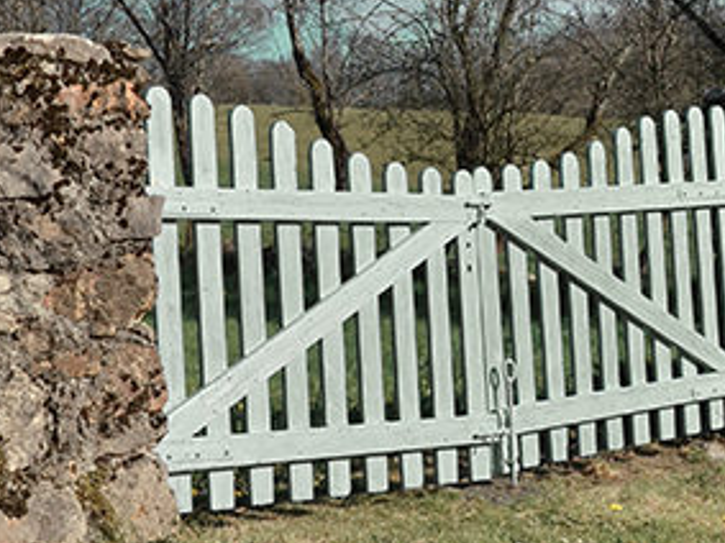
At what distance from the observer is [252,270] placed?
4752 millimetres

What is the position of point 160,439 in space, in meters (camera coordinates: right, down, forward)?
(-0.68, 0.57, 4.25)

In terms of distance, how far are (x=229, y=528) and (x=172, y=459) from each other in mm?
349

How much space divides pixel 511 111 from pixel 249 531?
8134 mm

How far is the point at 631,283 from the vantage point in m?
6.04

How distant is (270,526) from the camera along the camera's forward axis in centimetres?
475

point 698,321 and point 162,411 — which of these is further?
point 698,321

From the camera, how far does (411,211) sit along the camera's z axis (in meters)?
5.23

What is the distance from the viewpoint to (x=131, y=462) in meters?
4.13

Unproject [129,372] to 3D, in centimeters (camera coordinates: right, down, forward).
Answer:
(-76, 33, 409)

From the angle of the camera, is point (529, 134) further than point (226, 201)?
Yes

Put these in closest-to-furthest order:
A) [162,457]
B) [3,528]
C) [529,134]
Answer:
1. [3,528]
2. [162,457]
3. [529,134]

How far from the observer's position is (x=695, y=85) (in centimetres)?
1384

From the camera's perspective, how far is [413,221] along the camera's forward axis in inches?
207

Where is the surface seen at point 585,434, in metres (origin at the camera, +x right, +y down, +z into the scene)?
(1.02, 0.75, 5.86)

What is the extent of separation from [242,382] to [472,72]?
7814 millimetres

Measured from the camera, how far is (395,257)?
516cm

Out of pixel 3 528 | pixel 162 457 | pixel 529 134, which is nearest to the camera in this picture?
pixel 3 528

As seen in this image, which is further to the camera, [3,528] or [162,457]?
[162,457]

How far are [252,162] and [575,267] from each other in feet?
5.84

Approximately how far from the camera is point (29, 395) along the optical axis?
384 centimetres

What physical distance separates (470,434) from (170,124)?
1.91 m

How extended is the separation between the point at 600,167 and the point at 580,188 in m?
0.21
